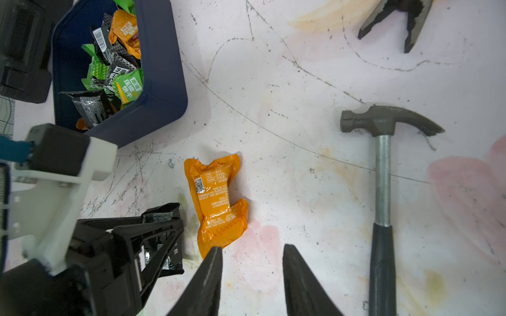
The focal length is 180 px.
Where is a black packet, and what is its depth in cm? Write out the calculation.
Location: (92, 103)
Edges: (77, 110), (103, 90)
Size in pixels = sqrt((103 - 77)**2 + (110 - 90)**2) = 33 px
Physical size ~ 4.2 cm
Distance from the camera = focal length * physical size / size in pixels = 180 * 4.2 / 33 = 22.9 cm
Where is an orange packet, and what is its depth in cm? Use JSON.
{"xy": [224, 220], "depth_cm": 17.6}
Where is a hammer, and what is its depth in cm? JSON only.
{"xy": [378, 120], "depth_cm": 13.9}
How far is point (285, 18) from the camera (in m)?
0.191
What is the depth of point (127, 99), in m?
0.224
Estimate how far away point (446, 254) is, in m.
0.129
